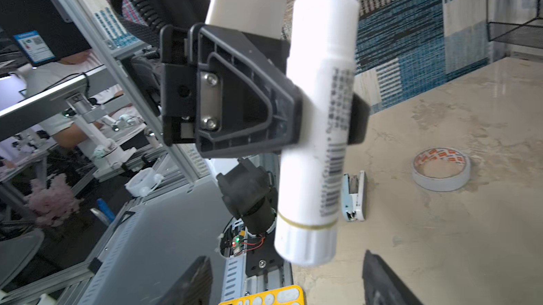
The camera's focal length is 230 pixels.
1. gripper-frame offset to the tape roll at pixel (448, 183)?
10.7 inches to the right / 5.9 inches down / 9.9 inches forward
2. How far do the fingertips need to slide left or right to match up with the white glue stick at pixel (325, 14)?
0.5 inches to the right
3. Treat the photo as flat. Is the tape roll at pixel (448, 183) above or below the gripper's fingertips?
above
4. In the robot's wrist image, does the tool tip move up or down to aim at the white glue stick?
up
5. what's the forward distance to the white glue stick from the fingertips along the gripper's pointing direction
around 0.9 inches
